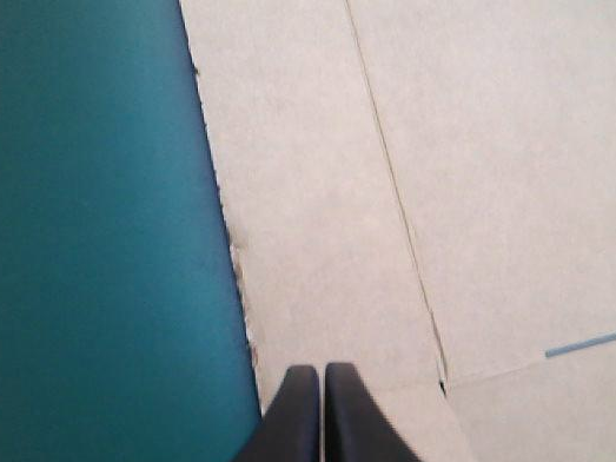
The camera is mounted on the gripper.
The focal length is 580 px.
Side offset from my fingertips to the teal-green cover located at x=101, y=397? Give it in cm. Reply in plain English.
The left/right gap between the gripper fingers and the teal-green cover located at x=101, y=397 measures 11.0 cm left.
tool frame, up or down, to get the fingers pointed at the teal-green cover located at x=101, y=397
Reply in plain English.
In the tool frame, pointing straight at the teal-green cover located at x=101, y=397 requires the gripper to move down.
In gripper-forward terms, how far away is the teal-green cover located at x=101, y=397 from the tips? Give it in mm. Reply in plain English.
Counting only the direction the gripper points, the teal-green cover located at x=101, y=397 is ahead of the jaw tips by 153 mm.
